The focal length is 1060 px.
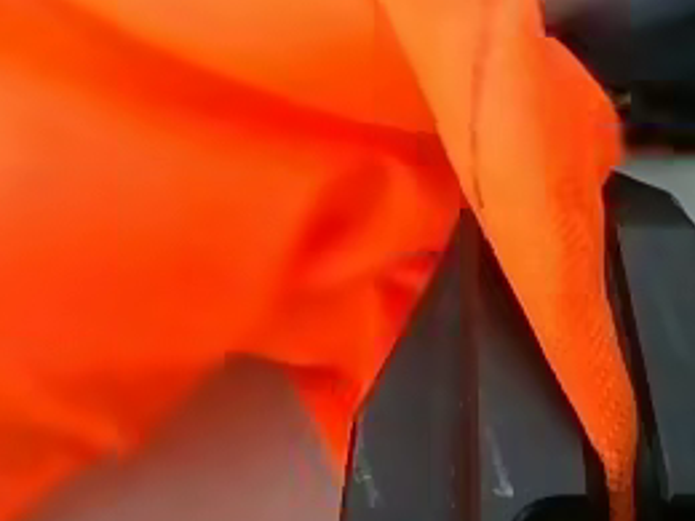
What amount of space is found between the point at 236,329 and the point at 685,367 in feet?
0.19

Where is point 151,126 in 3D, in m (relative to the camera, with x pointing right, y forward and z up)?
(-0.018, 0.102, 0.013)

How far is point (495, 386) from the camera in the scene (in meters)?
0.07

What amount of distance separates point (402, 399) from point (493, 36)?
2.9cm

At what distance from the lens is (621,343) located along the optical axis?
6.9 cm

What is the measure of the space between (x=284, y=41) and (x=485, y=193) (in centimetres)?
3.2

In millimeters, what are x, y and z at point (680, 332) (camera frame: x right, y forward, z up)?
(22, 68, -5)

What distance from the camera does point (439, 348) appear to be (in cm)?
7.2

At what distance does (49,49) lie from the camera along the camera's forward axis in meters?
0.10

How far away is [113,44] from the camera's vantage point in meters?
0.10

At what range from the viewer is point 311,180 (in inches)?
3.93

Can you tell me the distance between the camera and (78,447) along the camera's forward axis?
128 mm

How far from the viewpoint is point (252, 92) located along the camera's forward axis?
98 millimetres

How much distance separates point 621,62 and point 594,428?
5.0 centimetres

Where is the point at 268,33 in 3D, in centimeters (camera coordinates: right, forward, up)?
(-0.7, 9.6, 2.1)

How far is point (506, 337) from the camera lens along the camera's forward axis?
0.07 meters
